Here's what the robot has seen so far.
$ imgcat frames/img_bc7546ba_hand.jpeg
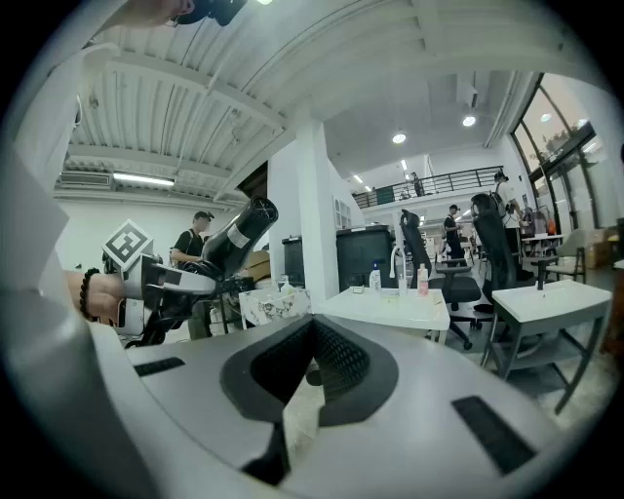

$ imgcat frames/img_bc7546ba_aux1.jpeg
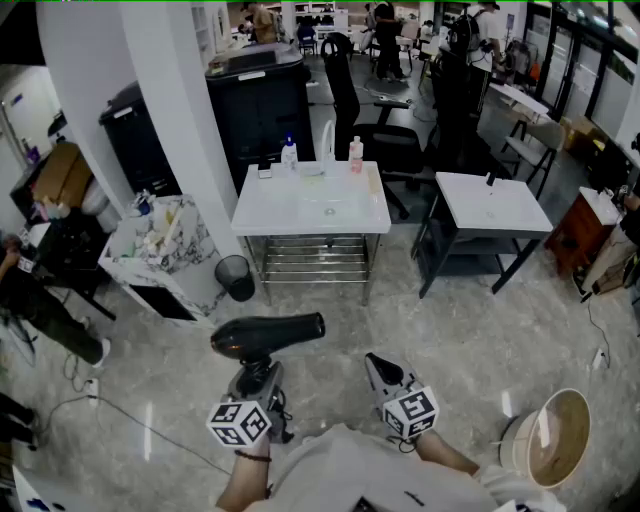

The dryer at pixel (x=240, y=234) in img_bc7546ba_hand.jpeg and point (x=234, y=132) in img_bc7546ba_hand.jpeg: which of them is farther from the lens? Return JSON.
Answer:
{"estimate": "point (x=234, y=132) in img_bc7546ba_hand.jpeg"}
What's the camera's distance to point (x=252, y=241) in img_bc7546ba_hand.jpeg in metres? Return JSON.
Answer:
{"estimate_m": 0.21}
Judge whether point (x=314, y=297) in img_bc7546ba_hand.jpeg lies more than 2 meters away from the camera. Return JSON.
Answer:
{"estimate": false}
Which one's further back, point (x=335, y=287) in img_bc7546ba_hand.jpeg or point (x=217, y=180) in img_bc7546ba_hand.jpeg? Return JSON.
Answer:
{"estimate": "point (x=217, y=180) in img_bc7546ba_hand.jpeg"}
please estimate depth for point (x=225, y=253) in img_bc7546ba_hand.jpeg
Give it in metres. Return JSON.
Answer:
{"estimate_m": 0.22}
